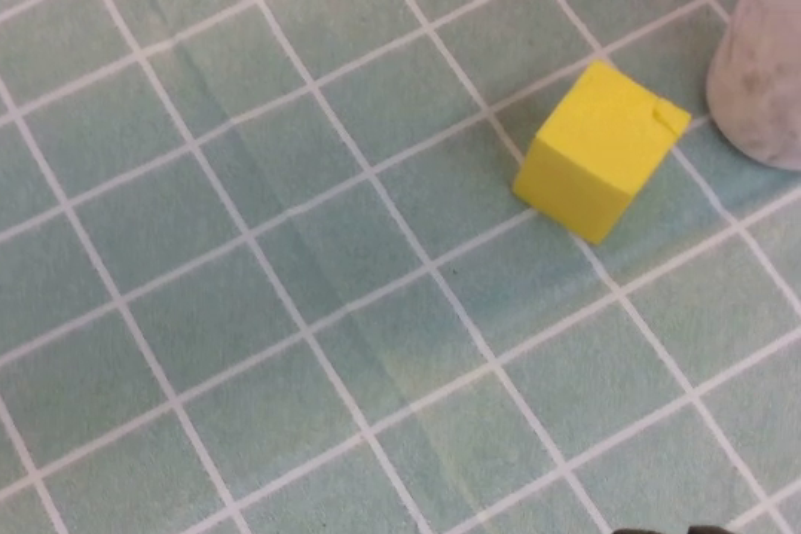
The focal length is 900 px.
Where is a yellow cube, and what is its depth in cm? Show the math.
Pixel: (598, 145)
Edge pixels: (550, 115), (643, 185)
Span in the image = sqrt((643 - 550)**2 + (185 - 115)**2) = 116 px
Actual span ~ 3.5 cm
Distance from the camera = focal length * actual span / span in the image = 900 * 3.5 / 116 = 27.2 cm
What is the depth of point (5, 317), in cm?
29.7
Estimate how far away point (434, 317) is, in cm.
29.6
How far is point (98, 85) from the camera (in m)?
0.324
